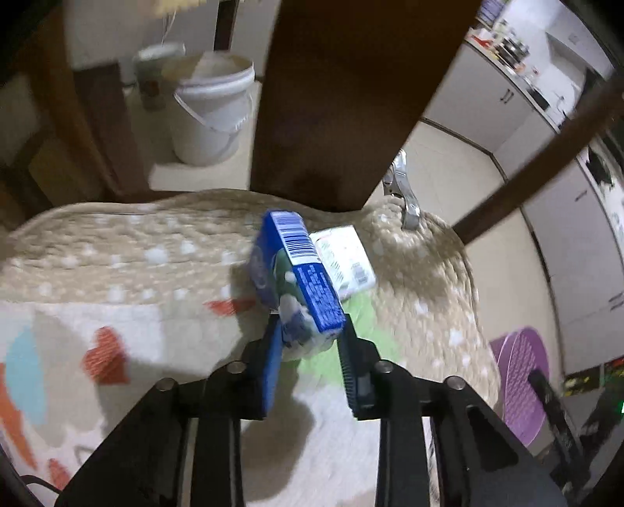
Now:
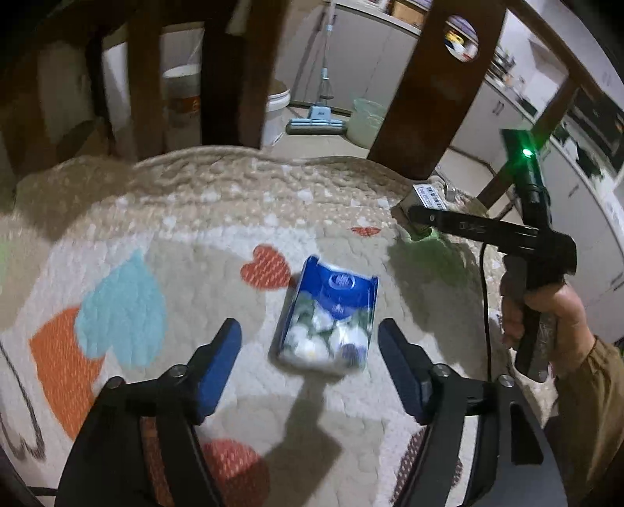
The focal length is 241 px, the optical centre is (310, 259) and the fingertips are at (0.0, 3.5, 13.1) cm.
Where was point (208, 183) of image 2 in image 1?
[67, 245]
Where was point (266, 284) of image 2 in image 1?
[104, 376]
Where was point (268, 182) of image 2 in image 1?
[117, 241]
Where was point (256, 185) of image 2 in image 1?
[107, 245]
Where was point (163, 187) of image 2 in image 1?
[36, 252]
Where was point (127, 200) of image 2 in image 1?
[19, 262]
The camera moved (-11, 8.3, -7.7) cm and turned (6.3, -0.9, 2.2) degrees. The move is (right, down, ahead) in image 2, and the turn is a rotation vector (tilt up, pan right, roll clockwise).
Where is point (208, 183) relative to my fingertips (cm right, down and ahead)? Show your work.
In image 1: (67, 245)
Lens distortion: too large to triangulate
Depth by eye ≈ 20.7 cm
Right of the camera ≈ -9.7 cm
Down from the camera ≈ -7.3 cm
Offset = (right, down, depth) − fingertips = (-9.7, -7.3, 20.7) − (0.0, 3.5, 13.1) = (-9.7, -10.8, 7.6) cm
Between the fingers? no
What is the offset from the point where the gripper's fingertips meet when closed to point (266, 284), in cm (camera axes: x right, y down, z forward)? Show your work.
In image 1: (104, 376)
Lens distortion: too large to triangulate
Depth by eye ≈ 17.8 cm
Right of the camera = (x − centre x) × depth ÷ focal length = (266 − 310) × 17.8 ÷ 241 = -3.2 cm
Down from the camera = (y − centre y) × depth ÷ focal length = (284 − 259) × 17.8 ÷ 241 = 1.8 cm
Offset = (right, down, depth) − fingertips = (-3.2, 1.8, 17.8) − (0.0, 3.5, 13.1) = (-3.2, -1.7, 4.7) cm
Between the fingers? no
